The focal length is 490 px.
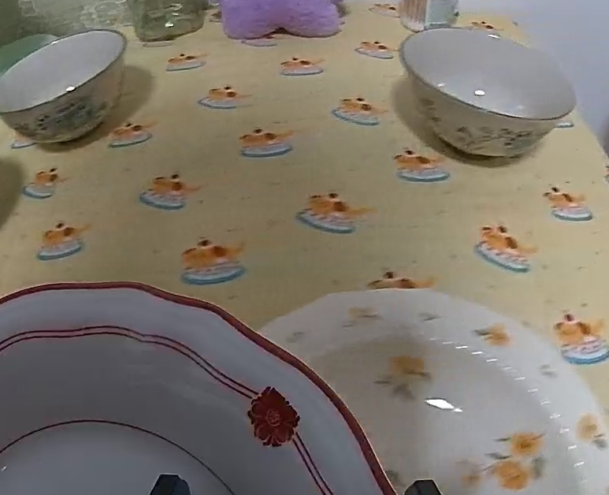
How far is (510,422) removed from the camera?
201 millimetres

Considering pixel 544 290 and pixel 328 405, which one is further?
pixel 544 290

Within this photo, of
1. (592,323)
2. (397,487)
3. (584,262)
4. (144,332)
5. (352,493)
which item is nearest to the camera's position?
(352,493)

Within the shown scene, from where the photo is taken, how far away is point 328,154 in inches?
13.99

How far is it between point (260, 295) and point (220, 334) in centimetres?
16.7

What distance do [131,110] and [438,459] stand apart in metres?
0.372

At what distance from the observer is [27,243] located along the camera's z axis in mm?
315

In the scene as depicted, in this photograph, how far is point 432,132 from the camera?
373 millimetres

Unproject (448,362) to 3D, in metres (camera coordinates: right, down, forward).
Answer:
(0.066, 0.050, 0.211)

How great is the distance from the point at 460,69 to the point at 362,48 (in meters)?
0.135

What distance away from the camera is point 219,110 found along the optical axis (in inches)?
15.60

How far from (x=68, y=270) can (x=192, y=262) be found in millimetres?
87

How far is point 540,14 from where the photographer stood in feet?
1.784

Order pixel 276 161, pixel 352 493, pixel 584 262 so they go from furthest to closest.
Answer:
pixel 276 161
pixel 584 262
pixel 352 493

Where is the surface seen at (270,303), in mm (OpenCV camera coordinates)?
(-19, 31, 274)

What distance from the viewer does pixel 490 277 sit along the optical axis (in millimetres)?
283

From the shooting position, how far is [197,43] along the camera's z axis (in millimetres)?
482

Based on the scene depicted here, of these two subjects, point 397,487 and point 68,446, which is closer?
point 68,446

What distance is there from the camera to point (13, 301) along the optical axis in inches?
4.62

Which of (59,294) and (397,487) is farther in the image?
(397,487)

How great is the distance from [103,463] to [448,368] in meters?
0.155

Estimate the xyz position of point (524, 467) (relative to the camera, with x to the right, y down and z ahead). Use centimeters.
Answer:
(10.3, 9.5, 18.9)
